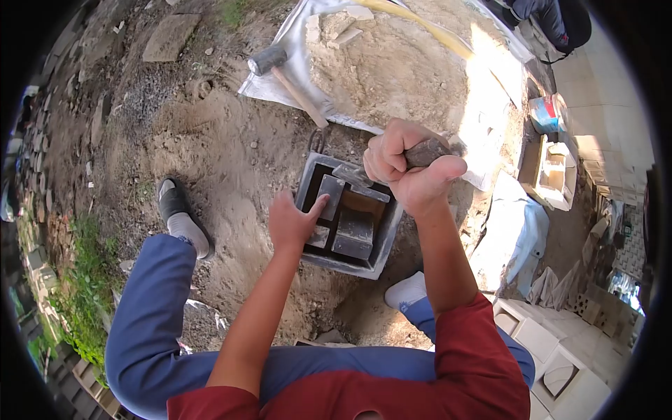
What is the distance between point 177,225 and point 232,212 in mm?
170

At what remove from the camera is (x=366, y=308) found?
67.0 centimetres

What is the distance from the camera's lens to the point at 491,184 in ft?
2.098

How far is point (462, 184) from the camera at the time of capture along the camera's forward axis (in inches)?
24.49

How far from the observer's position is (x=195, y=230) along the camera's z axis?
1.671 feet

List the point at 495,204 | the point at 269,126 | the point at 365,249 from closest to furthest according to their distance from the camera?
1. the point at 365,249
2. the point at 269,126
3. the point at 495,204

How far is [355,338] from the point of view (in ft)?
2.241

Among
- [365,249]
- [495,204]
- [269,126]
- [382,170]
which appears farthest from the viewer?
[495,204]

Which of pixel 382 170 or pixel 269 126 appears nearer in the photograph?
pixel 382 170

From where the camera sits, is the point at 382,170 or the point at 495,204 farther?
the point at 495,204

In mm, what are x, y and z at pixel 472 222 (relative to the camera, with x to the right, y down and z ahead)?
(501, 17, 650)

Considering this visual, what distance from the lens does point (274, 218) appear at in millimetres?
457

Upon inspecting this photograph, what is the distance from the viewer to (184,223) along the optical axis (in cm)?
48.4

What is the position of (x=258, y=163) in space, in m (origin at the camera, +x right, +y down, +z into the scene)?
(-0.200, -0.148, 0.555)

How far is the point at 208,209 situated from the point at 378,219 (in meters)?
0.491

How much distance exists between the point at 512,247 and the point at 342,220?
2.569 feet

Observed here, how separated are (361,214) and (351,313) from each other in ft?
1.130

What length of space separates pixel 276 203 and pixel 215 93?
400 millimetres

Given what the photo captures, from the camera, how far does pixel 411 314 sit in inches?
20.59

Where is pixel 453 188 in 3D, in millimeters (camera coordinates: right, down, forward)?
(401, -95, 627)

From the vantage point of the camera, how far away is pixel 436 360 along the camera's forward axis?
0.244 meters

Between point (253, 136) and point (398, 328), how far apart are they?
81.0cm
